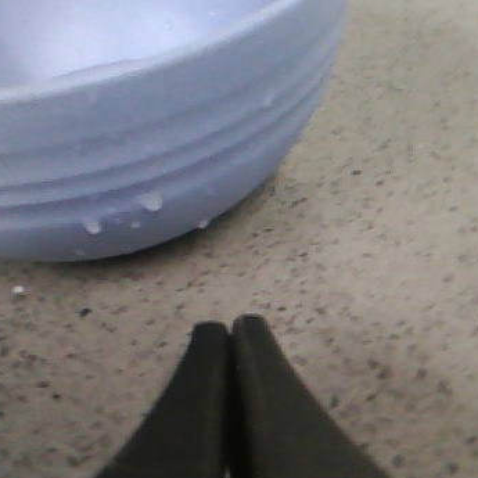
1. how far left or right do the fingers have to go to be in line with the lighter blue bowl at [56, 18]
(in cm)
Left by 6.3 cm.
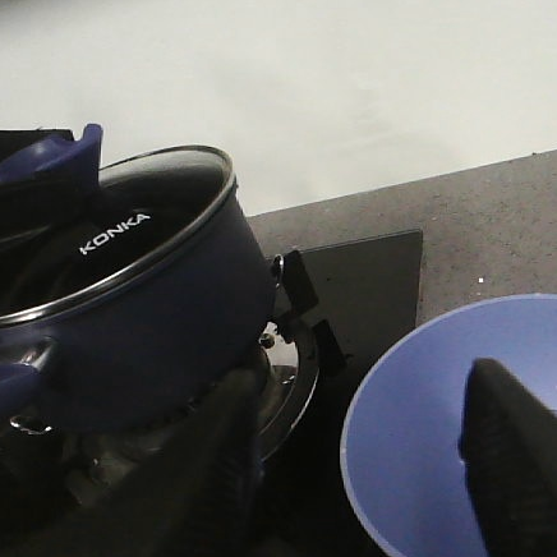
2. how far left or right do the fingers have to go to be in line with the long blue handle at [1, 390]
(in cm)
Left by 15.7 cm.
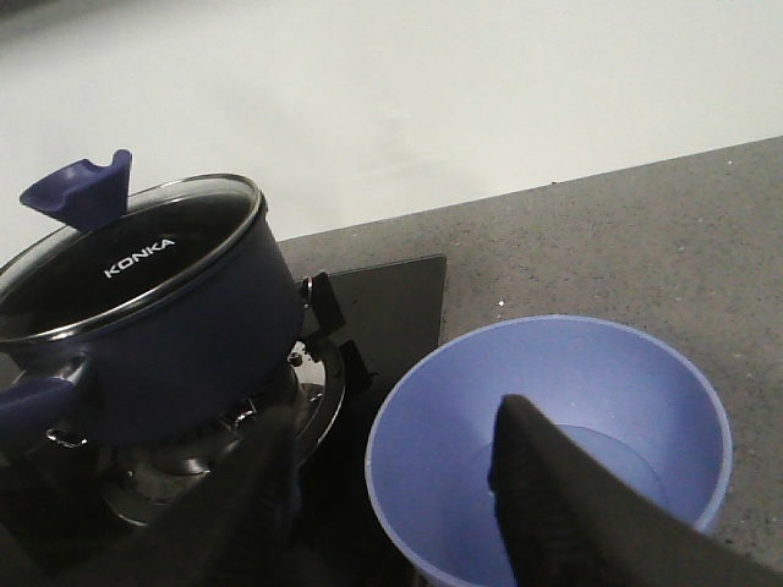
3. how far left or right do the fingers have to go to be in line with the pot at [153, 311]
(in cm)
Left by 11.6 cm.
